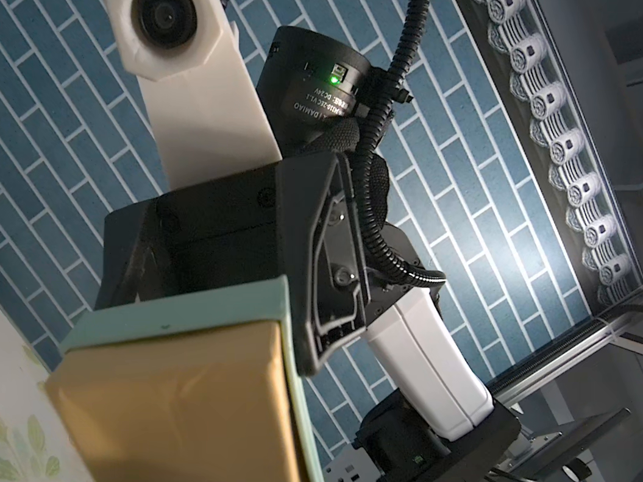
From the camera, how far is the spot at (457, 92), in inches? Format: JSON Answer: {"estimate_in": 29.0}
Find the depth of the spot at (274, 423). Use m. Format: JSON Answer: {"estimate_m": 0.072}
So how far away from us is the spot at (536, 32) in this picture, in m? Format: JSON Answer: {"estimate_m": 0.748}
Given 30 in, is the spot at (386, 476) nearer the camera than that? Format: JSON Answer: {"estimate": true}
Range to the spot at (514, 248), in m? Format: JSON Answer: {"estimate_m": 0.810}
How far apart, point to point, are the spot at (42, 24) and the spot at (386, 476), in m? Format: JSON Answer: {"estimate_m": 0.703}
